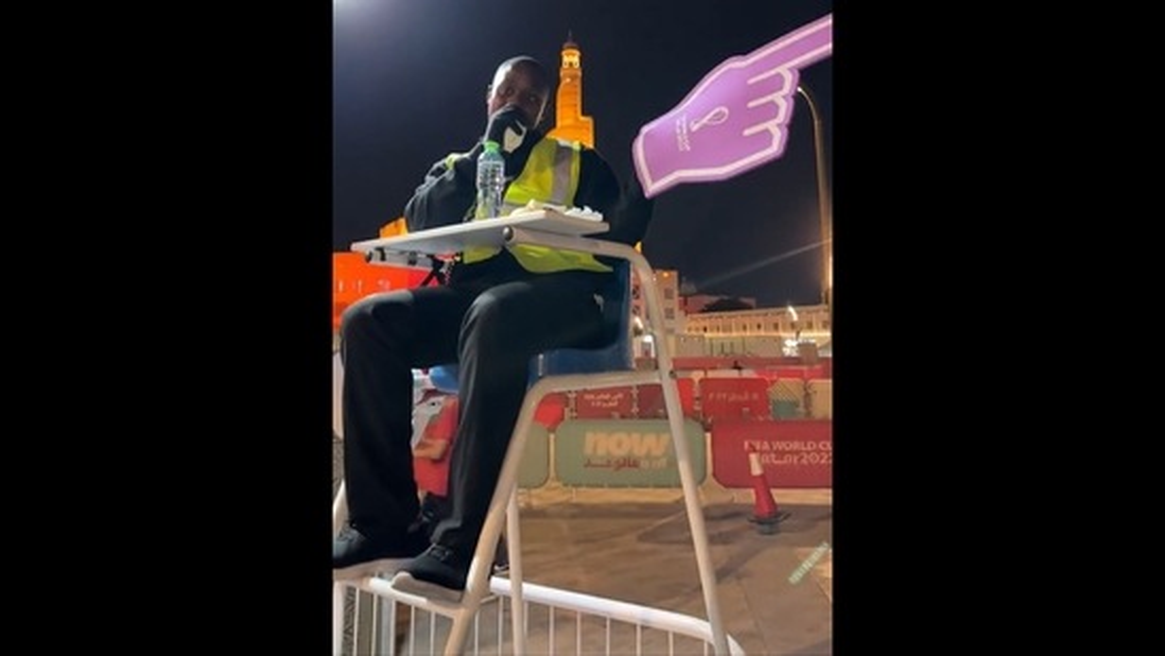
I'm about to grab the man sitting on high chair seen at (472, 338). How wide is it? 0.64 metres.
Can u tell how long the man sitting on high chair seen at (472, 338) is 1.45 metres.
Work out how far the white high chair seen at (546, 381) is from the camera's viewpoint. 2.41 metres.
